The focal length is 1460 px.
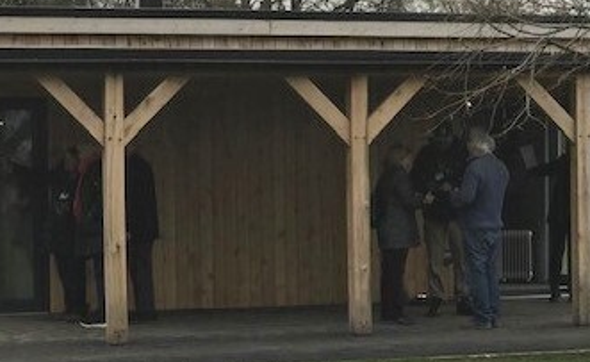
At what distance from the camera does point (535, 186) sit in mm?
18000

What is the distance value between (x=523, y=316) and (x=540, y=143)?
11.1 feet

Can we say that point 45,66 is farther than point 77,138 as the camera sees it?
No

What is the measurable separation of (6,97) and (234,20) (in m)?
2.70

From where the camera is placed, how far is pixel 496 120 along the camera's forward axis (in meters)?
17.6

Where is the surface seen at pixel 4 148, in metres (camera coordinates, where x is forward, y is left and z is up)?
(16.21, 3.22, 0.36)

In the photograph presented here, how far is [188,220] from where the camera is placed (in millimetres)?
16708

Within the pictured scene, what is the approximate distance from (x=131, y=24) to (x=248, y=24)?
49.5 inches

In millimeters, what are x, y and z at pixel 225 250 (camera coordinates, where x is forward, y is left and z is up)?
(16829, 800, -800)

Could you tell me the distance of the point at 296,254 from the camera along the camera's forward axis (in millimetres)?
17043

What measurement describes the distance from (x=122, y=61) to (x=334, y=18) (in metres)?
3.62

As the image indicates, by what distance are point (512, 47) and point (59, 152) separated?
5136 millimetres

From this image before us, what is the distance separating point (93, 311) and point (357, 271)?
3473 mm

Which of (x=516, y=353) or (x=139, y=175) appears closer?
(x=516, y=353)

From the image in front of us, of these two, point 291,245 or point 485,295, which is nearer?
point 485,295

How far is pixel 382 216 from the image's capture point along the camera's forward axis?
1437cm

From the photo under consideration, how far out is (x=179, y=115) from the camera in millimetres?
16668

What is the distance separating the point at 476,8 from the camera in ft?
40.6

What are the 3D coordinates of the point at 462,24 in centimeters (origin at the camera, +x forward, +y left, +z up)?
(1496, -171, 161)

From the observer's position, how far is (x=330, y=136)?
17095 mm

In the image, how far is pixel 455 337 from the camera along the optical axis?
531 inches
